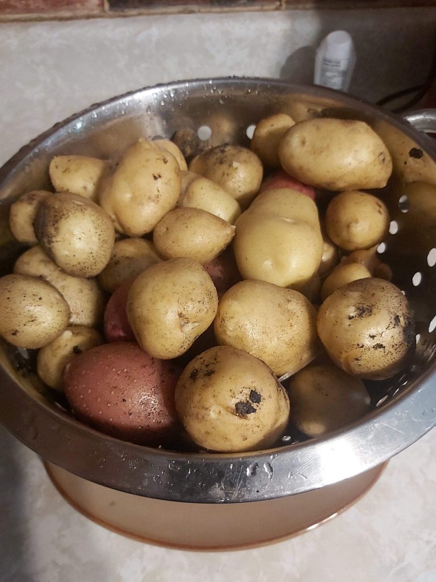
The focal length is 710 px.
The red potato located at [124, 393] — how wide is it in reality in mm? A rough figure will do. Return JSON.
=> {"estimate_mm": 56}
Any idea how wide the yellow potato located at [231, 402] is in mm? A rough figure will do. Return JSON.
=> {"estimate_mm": 60}
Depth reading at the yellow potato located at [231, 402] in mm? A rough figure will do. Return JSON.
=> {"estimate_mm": 411}
